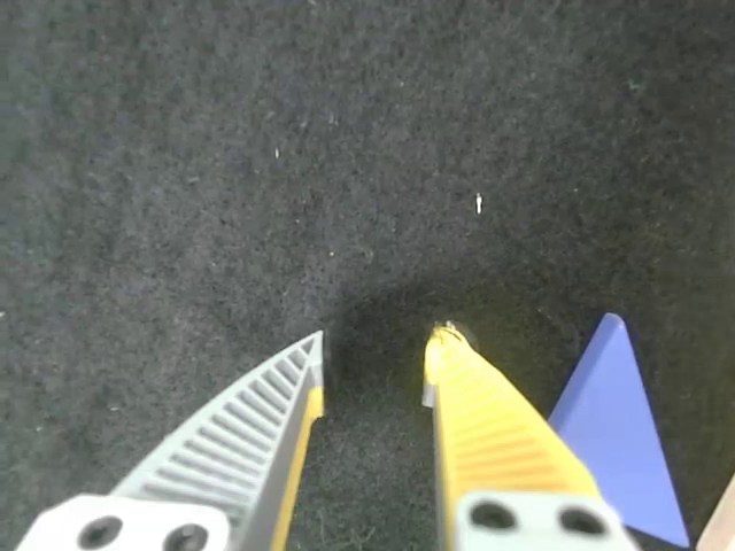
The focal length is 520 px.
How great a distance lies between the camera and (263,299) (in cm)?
12.7

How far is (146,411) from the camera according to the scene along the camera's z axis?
0.438 ft

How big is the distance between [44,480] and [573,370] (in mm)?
140

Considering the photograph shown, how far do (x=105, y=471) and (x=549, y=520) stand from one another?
0.115 metres

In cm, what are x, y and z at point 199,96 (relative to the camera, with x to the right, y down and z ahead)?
(-3.5, -3.9, 11.8)

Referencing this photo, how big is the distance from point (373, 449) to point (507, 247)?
6.2cm

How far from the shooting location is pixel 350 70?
11.6cm

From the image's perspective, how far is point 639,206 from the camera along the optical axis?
12.2cm

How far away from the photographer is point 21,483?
0.454 ft

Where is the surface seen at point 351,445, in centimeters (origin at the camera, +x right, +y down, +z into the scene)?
(-0.1, 4.6, 13.5)

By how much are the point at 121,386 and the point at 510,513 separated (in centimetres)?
10.0

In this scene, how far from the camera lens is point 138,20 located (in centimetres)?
11.4

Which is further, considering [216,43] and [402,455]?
[402,455]

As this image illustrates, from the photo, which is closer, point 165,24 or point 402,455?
point 165,24

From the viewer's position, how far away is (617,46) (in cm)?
11.5

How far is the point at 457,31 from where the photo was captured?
0.115 m
